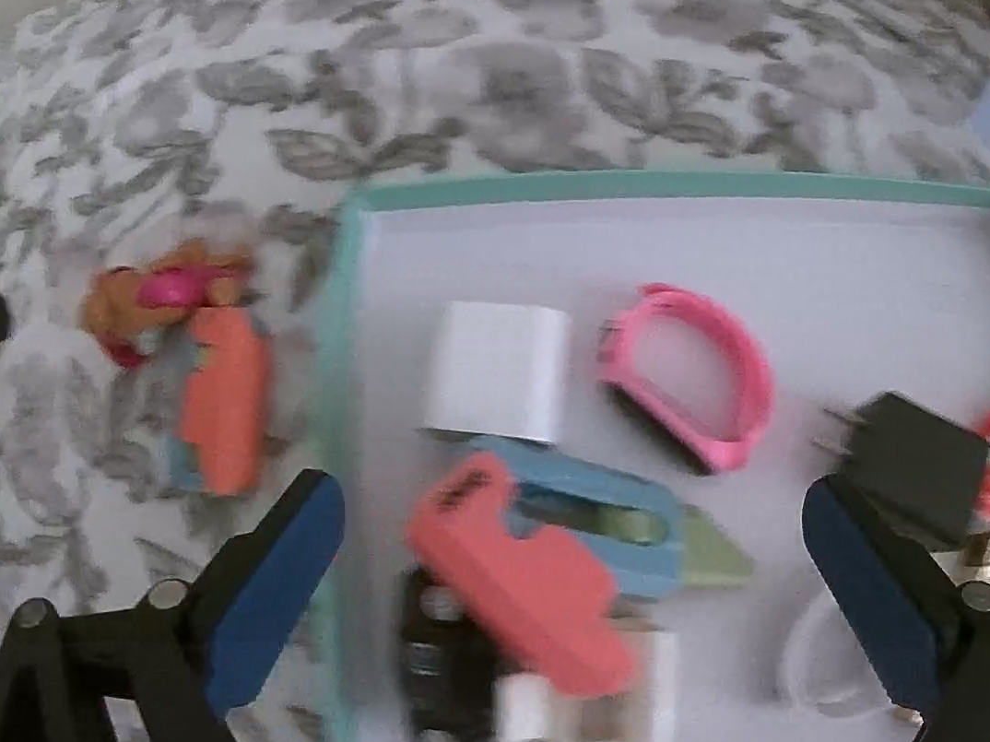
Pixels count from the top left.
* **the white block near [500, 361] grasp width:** 41 millimetres
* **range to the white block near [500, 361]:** 170 millimetres
